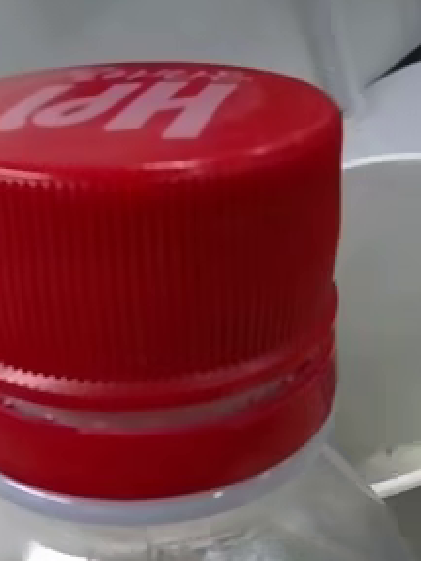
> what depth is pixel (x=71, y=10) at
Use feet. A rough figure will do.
6
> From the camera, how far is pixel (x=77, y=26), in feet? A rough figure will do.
6
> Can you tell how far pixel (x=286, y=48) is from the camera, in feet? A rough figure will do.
7
